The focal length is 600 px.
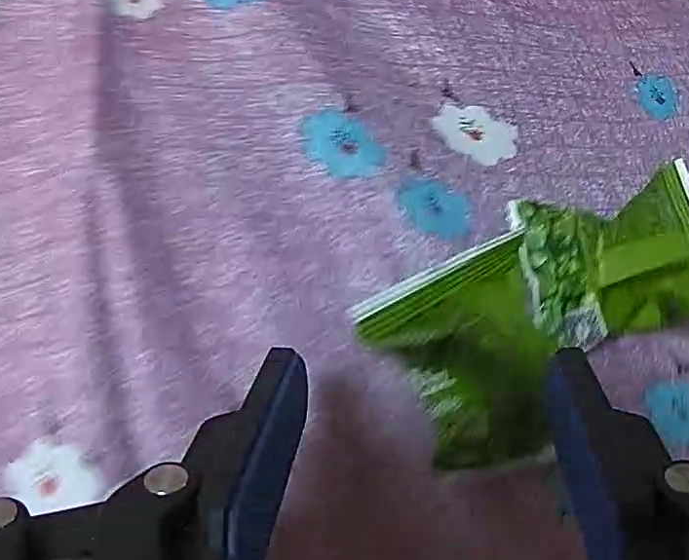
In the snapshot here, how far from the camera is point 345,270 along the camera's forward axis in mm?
162

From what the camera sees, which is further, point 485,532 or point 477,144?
point 477,144

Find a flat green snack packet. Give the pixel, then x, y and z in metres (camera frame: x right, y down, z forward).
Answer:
(490,330), at (0.034, 0.012, 0.137)

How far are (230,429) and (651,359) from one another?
0.438 ft

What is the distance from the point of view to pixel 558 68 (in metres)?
0.202

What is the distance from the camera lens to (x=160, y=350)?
0.146m

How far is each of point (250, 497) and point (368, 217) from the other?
99 mm

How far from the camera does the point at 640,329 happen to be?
0.167 metres

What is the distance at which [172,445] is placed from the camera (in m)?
0.139

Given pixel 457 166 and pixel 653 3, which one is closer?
pixel 457 166

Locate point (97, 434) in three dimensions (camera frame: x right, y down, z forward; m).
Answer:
(-0.061, 0.039, 0.136)

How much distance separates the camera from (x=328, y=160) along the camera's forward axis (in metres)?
0.171

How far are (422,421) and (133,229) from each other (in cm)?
9.1

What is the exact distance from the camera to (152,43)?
0.570 ft

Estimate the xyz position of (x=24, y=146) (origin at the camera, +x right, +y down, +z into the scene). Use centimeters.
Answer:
(-9.5, -3.6, 15.6)

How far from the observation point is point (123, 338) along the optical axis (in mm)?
145

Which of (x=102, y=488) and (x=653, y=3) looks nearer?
(x=102, y=488)

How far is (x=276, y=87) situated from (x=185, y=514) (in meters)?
0.133
